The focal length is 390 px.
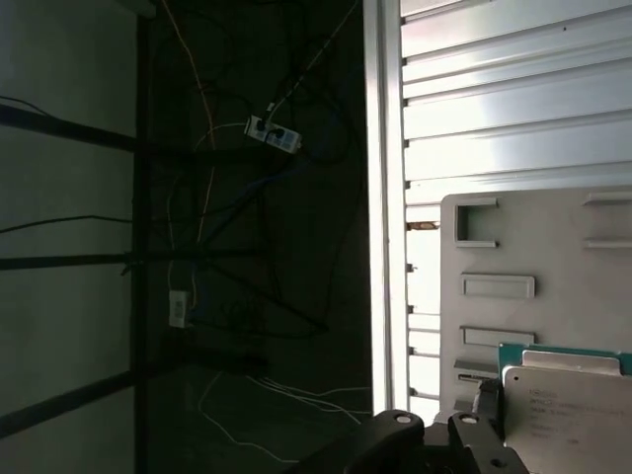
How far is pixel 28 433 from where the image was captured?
1.170 meters

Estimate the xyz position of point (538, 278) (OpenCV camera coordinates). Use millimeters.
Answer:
(167, 26, 289)

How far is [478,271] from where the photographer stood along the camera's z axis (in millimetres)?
302

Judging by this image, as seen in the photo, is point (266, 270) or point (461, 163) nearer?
point (461, 163)

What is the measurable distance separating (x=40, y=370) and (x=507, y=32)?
1469 mm

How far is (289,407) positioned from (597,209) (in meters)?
1.113

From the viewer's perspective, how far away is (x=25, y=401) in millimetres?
1168

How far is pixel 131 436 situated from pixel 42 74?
4.307 feet

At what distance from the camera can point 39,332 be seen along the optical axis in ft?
3.960

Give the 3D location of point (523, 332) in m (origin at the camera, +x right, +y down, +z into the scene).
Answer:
(0.156, 0.065, 0.288)

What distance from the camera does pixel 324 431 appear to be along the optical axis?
3.819 feet

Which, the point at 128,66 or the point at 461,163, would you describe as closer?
the point at 461,163

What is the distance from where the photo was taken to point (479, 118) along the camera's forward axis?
310mm

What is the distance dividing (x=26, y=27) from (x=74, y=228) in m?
0.620

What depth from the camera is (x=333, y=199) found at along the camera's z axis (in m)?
1.149

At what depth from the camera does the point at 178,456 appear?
4.609 ft

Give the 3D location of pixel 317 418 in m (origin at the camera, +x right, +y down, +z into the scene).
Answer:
(0.010, 0.523, 1.173)

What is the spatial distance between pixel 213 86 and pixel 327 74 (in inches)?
15.82

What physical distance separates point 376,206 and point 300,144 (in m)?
0.902

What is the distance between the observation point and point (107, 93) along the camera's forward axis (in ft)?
4.638
